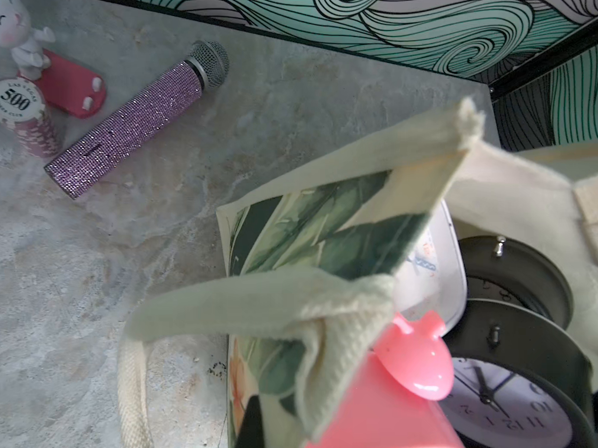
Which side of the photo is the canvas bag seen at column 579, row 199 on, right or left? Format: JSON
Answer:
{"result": "right"}
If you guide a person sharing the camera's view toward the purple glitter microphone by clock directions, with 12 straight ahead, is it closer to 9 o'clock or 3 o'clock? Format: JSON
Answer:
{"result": "9 o'clock"}
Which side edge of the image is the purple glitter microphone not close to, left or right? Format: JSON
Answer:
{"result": "right"}
